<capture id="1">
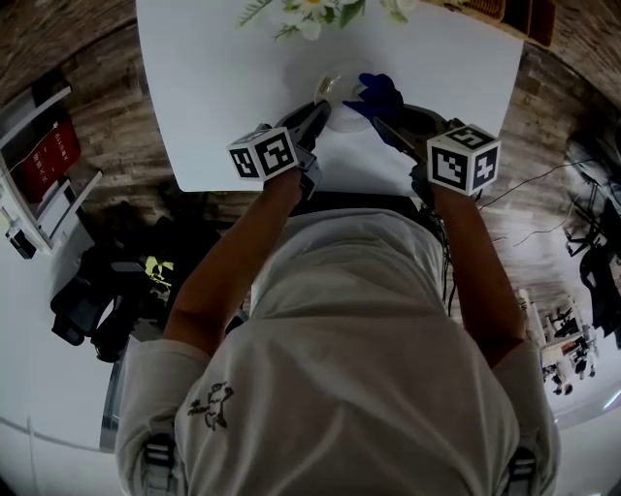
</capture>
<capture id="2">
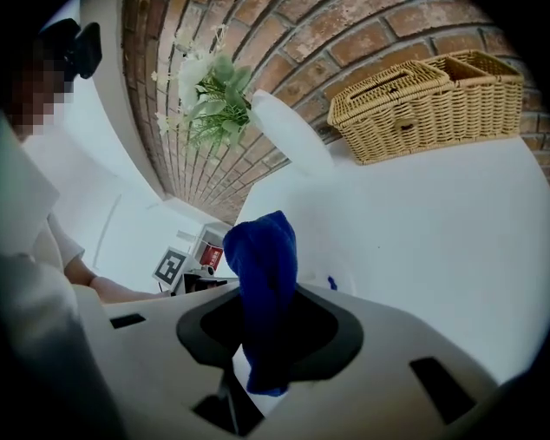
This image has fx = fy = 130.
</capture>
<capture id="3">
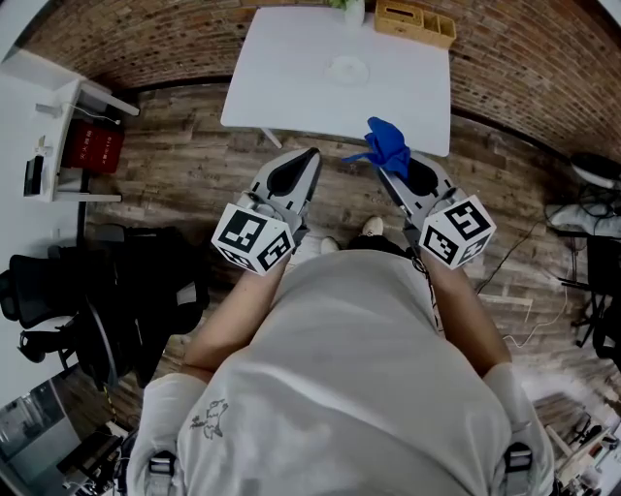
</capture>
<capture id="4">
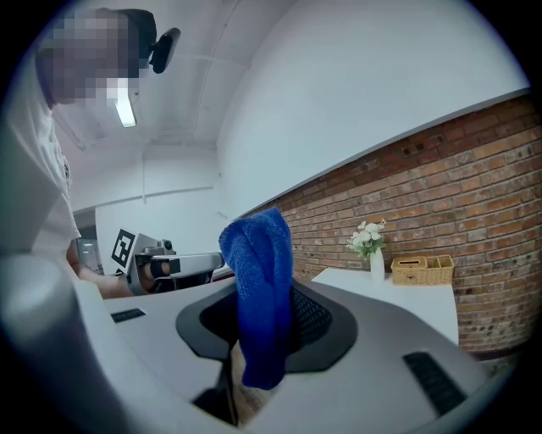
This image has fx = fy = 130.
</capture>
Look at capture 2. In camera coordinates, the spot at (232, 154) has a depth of 48.5 cm.
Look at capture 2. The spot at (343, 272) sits 16.3 cm from the camera.
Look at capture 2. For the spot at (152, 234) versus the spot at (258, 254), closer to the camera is the spot at (258, 254).
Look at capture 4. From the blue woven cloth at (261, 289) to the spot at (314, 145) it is 82.7 cm.
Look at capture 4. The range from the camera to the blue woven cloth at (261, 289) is 6.5 cm.
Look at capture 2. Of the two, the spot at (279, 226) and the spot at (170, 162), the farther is the spot at (170, 162).
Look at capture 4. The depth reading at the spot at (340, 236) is 81.1 cm.
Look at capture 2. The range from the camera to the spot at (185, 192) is 122.7 cm.
